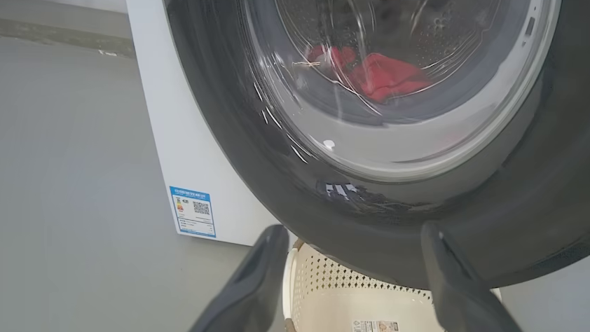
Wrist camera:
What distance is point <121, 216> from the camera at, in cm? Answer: It's roughly 66.2 centimeters from the lens.
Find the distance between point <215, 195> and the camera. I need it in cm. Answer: Looks like 57.9 centimeters.
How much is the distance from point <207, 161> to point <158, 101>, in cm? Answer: Roughly 10.3 centimeters in a straight line.
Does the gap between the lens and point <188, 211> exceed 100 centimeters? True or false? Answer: false
